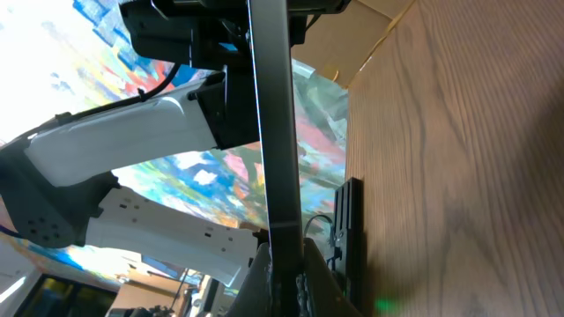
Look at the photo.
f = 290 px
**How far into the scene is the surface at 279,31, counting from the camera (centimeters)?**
~6.6 centimeters

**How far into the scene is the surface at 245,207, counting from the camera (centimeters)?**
~146.5 centimeters

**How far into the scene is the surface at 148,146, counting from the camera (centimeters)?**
~26.9 centimeters

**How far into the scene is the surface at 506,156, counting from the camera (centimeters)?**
~27.3 centimeters

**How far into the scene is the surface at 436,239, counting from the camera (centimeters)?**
~31.5 centimeters

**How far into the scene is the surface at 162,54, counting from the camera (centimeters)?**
~22.9 centimeters

